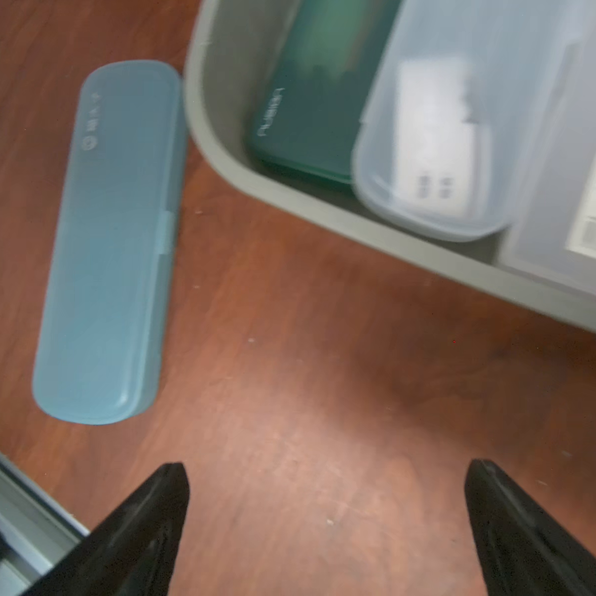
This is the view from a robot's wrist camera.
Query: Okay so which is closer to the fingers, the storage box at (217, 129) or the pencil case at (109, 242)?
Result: storage box
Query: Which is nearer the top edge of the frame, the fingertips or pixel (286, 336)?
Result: pixel (286, 336)
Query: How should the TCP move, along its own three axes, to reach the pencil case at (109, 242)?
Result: 14.1 cm left, 2.2 cm up, 13.7 cm forward
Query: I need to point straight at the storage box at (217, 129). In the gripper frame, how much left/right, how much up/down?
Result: 5.7 cm left, 8.2 cm up
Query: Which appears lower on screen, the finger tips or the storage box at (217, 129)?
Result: the finger tips
